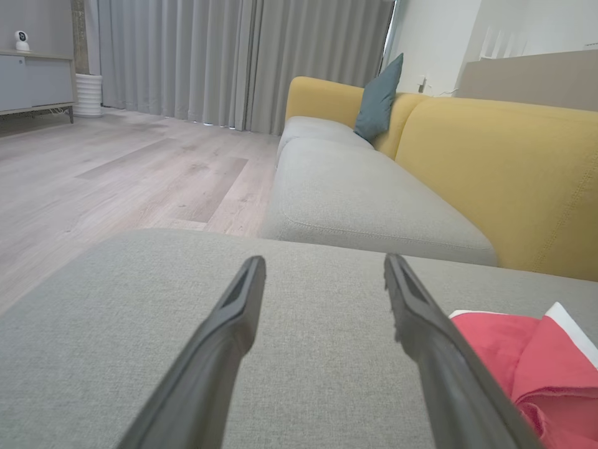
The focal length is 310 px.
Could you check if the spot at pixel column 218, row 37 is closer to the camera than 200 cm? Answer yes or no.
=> no
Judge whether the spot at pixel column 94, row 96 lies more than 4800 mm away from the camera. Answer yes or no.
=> no
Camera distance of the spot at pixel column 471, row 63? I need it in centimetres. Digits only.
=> 161.1
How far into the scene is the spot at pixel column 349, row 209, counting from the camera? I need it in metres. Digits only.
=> 0.702
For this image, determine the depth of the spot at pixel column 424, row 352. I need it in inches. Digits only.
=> 2.8
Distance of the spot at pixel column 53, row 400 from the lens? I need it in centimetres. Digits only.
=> 21.5
